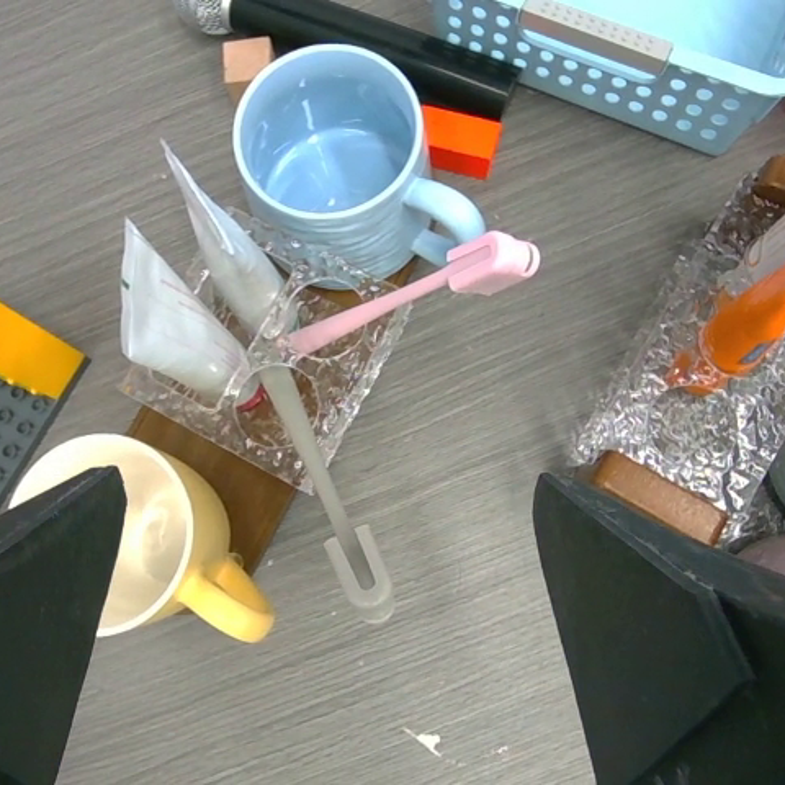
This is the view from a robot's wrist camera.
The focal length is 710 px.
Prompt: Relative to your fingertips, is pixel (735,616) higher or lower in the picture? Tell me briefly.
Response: Pixel (735,616) is lower in the picture.

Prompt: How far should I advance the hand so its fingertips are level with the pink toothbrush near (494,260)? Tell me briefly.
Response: About 10.8 centimetres along the axis.

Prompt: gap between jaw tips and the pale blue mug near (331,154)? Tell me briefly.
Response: The pale blue mug near (331,154) is 30.6 centimetres away.

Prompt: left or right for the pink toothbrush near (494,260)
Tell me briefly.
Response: It's right for the pink toothbrush near (494,260).

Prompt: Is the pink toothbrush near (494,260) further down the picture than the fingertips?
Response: No.

